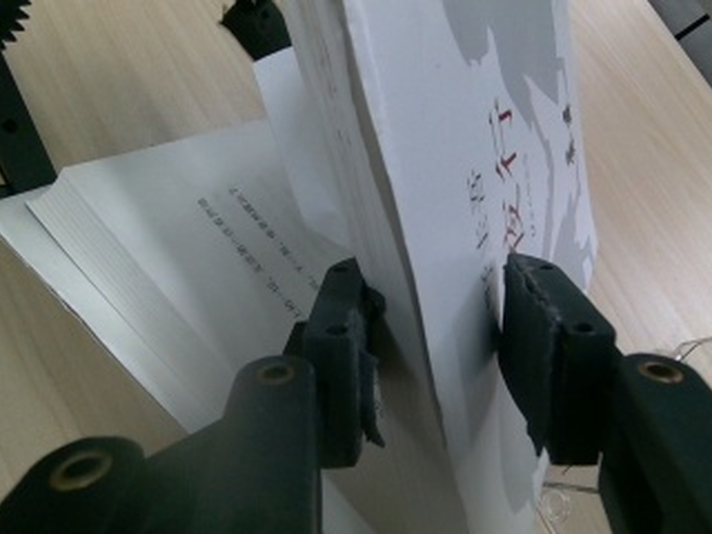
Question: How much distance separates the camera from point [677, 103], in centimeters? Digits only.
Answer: 37.0

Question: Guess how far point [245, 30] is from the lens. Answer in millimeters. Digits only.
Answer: 172

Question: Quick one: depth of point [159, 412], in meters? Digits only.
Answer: 0.204

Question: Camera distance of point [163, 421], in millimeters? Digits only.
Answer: 204

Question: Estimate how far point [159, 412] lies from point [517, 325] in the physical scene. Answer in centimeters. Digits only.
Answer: 16.4

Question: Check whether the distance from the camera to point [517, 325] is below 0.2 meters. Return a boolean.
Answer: true

